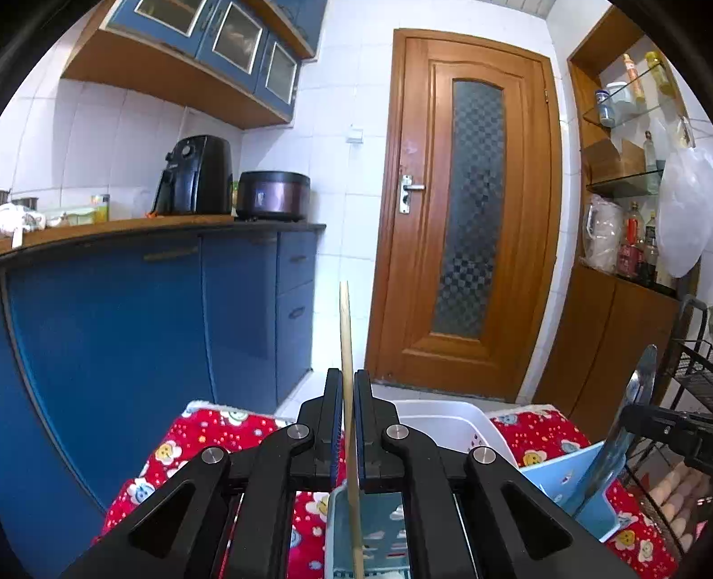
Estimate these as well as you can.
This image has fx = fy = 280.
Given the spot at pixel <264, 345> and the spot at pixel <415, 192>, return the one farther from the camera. spot at pixel <415, 192>
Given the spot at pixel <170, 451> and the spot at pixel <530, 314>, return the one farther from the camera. spot at pixel <530, 314>
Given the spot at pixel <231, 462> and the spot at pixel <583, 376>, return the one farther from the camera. spot at pixel <583, 376>
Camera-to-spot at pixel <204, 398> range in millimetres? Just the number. 617
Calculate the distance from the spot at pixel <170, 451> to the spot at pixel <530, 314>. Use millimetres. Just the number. 1416
